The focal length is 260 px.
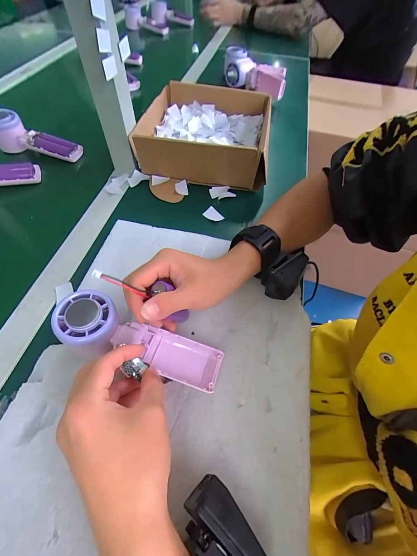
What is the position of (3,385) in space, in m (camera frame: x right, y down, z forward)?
(-0.211, 0.111, 0.265)

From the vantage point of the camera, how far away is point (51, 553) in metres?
0.19

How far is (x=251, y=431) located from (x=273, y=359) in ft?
0.24

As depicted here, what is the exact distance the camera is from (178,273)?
0.24 metres

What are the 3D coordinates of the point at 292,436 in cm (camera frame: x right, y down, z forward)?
(7.8, 14.7, 23.9)

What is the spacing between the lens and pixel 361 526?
1.020ft

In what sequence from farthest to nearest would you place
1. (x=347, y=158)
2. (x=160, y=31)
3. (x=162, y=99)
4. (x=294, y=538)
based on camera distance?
1. (x=160, y=31)
2. (x=162, y=99)
3. (x=347, y=158)
4. (x=294, y=538)

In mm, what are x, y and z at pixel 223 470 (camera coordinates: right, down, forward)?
(13, 167, 223)

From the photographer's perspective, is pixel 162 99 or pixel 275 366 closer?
pixel 275 366

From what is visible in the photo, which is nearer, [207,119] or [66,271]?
[66,271]

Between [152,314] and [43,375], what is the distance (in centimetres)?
14.9

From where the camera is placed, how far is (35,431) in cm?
23.5

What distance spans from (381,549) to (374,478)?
0.09 meters

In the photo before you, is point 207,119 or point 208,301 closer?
point 208,301

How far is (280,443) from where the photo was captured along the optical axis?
0.772 ft

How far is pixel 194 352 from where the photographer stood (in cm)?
27.0

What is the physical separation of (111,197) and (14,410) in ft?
1.04

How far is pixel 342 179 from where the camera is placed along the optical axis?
29.8 centimetres

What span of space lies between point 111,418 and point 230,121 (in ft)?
1.79

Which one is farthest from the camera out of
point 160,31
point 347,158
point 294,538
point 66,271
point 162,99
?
point 160,31

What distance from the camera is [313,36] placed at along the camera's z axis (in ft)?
3.31

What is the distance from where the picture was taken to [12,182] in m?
0.42

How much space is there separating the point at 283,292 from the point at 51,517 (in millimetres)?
281
